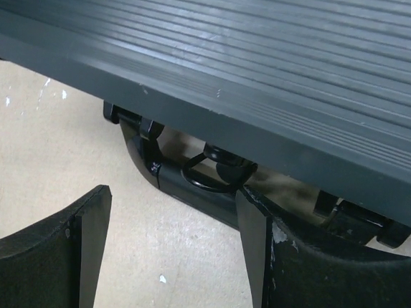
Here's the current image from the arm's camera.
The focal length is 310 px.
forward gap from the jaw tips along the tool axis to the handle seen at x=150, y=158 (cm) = 3.9
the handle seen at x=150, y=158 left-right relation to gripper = left
